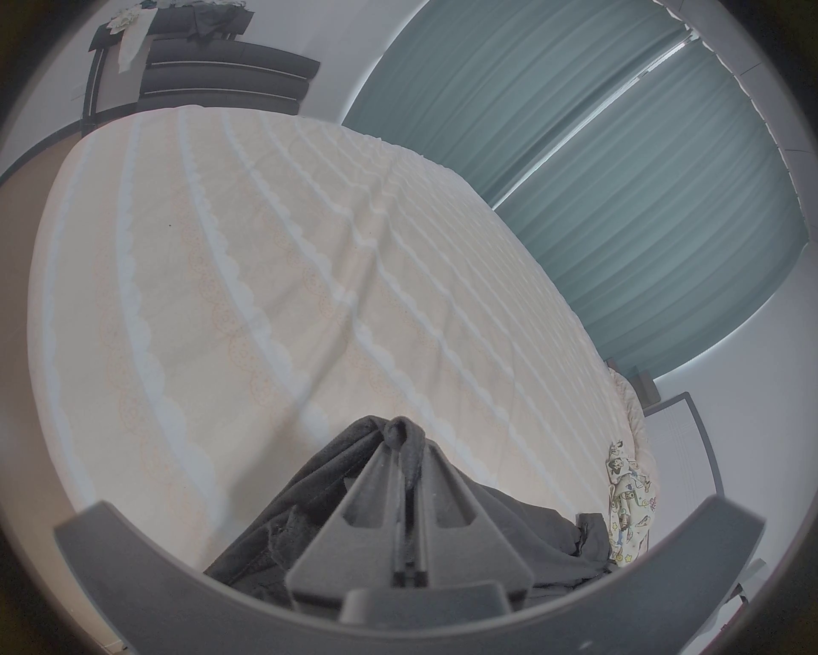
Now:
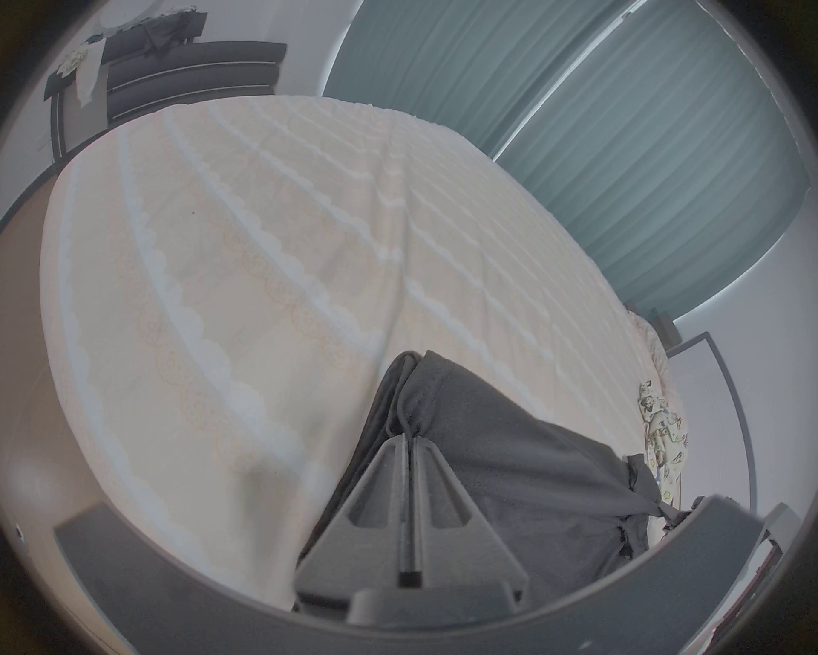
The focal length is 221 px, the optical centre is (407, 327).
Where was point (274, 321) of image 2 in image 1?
[211, 347]
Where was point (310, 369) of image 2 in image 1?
[233, 400]
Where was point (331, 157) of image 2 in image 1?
[319, 187]
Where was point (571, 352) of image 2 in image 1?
[533, 412]
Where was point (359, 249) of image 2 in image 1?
[315, 286]
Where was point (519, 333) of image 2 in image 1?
[473, 390]
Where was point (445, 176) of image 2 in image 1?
[433, 219]
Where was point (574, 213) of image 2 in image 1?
[565, 268]
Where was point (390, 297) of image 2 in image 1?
[332, 340]
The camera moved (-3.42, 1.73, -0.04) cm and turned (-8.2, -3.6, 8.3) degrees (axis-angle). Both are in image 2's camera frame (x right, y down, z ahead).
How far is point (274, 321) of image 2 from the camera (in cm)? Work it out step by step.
In image 1: (211, 347)
Lens distortion: too large to triangulate
Depth ≈ 12.2 cm
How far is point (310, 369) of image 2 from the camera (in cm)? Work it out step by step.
In image 1: (233, 400)
Lens distortion: too large to triangulate
Depth ≈ 12.0 cm
